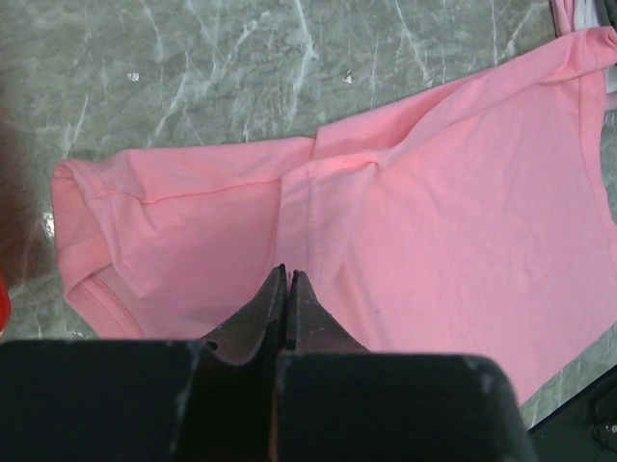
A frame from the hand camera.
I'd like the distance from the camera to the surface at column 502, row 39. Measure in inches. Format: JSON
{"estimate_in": 16.8}
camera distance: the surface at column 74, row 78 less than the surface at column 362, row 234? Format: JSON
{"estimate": true}
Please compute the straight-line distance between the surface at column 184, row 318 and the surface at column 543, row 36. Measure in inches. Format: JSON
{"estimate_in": 20.5}
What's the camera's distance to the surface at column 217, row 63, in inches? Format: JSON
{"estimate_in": 11.3}
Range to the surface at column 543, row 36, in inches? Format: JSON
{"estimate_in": 18.0}
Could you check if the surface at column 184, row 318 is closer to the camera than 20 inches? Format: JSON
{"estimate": true}
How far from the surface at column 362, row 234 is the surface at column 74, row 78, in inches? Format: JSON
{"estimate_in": 9.7}
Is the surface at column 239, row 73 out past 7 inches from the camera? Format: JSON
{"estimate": true}
